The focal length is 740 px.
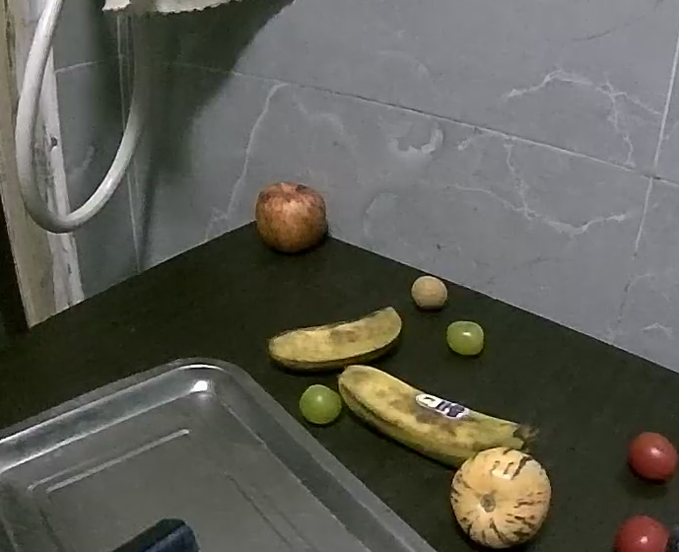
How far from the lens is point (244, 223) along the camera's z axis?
78.1 cm

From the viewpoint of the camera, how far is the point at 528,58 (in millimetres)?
517

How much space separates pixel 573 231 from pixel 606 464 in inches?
7.61

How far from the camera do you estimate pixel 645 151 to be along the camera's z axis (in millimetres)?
486

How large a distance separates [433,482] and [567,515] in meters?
0.08

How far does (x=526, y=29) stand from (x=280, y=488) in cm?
36.4

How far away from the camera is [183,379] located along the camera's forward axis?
0.48m

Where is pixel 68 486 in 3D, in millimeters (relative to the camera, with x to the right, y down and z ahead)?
(-166, 122, 407)

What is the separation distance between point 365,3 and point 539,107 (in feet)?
0.58

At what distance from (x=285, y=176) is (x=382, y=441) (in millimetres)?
346

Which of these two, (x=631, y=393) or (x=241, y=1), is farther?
(x=241, y=1)

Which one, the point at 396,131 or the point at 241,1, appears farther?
the point at 241,1

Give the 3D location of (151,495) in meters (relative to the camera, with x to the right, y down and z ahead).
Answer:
(-0.113, 0.125, 0.405)

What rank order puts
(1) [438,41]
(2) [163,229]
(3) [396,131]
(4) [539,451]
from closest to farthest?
1. (4) [539,451]
2. (1) [438,41]
3. (3) [396,131]
4. (2) [163,229]

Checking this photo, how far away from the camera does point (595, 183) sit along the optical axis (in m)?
0.52

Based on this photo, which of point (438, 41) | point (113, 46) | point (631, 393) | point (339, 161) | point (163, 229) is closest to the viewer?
point (631, 393)

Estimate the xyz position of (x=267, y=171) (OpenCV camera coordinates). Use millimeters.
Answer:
(-73, -106, 732)

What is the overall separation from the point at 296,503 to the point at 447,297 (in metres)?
0.26

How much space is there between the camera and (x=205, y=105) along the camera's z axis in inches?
29.77

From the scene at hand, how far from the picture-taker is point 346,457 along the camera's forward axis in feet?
1.44

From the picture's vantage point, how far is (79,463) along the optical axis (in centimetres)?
42.3

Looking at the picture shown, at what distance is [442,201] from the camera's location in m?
0.61

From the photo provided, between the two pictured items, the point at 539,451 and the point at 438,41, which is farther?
the point at 438,41
